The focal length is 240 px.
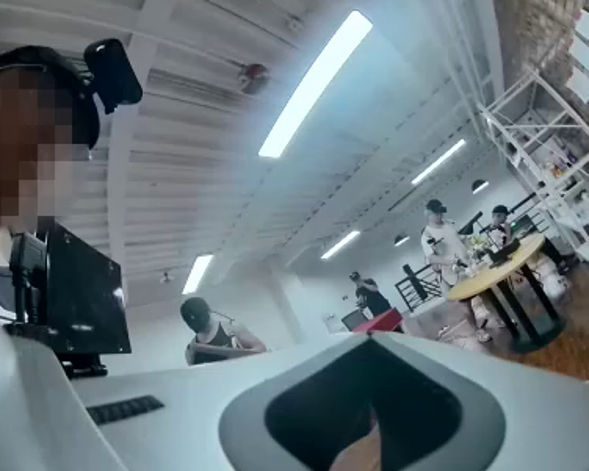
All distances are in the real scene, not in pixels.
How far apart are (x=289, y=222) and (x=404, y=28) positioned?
11.490ft

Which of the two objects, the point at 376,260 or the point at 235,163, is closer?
the point at 235,163

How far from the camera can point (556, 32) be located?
48.9cm

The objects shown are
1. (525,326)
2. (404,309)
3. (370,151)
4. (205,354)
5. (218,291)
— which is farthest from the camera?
(218,291)

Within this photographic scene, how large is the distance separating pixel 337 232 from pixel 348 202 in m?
1.10

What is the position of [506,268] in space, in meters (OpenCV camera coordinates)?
(1.384, 0.271, 1.162)

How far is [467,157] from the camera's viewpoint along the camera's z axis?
11.220 ft

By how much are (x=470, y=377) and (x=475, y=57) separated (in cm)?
345.7

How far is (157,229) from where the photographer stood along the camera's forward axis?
3.06 meters

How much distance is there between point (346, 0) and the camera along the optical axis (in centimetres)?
126.1

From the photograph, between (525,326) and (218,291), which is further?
(218,291)

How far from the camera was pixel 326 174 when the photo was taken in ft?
11.33

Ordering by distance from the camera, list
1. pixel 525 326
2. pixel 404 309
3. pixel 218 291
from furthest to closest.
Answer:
pixel 218 291
pixel 404 309
pixel 525 326

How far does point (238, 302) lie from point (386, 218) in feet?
11.33

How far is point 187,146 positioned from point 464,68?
2.96 meters

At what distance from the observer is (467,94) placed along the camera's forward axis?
7.189ft

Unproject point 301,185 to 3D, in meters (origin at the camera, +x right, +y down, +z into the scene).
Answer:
(0.087, -0.733, 3.473)

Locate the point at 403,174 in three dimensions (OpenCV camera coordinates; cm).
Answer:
(193.2, -110.7, 384.5)

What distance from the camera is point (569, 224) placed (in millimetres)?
1139

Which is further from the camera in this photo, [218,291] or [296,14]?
[218,291]

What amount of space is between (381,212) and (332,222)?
3.327 ft

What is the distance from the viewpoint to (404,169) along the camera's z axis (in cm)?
372.0

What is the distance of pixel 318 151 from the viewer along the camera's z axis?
291.7cm
